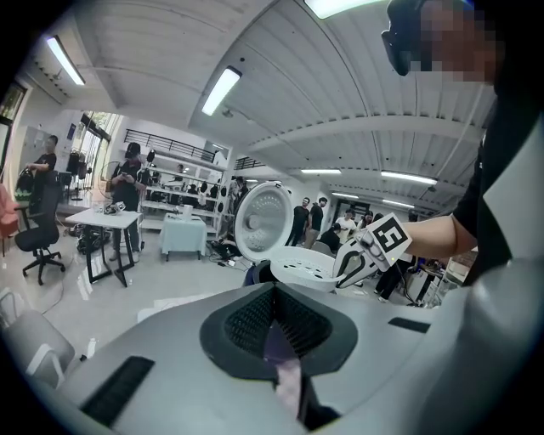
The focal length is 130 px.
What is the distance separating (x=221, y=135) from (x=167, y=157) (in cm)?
157.2

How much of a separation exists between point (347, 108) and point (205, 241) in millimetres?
3089

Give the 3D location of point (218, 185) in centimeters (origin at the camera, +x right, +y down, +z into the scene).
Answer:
(-134.2, -85.5, 309.5)

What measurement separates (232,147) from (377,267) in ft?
13.644

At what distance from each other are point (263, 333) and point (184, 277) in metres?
1.917

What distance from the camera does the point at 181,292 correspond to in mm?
1181

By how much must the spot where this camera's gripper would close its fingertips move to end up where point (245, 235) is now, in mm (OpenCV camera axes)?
(-83, -5, 252)

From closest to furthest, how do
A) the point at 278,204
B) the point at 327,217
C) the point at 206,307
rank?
the point at 206,307 < the point at 278,204 < the point at 327,217

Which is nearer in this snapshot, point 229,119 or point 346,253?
point 346,253

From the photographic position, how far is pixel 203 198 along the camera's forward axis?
299.7 cm

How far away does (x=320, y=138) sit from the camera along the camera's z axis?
7.810 feet

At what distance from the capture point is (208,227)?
11.153ft

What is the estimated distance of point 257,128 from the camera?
2650 mm

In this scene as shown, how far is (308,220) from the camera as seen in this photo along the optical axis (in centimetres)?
334.3

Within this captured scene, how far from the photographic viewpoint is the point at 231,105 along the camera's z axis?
6.303ft

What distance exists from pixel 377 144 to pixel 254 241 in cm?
298.9

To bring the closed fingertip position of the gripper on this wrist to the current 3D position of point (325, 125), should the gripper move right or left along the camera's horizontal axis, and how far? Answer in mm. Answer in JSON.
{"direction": "right", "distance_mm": 961}

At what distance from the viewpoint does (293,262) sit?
356 millimetres

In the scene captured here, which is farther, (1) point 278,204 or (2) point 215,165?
(2) point 215,165

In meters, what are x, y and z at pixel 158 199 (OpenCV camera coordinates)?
(-2.891, -0.507, 2.650)

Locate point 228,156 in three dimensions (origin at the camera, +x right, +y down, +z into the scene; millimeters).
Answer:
(-1282, -1856, 3494)

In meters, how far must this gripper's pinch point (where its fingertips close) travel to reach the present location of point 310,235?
3.379

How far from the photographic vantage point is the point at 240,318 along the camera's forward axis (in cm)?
6.3

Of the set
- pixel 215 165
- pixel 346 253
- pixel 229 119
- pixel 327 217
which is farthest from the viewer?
pixel 327 217

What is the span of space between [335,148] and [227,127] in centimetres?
267.8

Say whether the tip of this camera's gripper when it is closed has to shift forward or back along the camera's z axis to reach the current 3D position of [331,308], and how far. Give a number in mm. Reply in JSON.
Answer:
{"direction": "back", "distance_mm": 49}
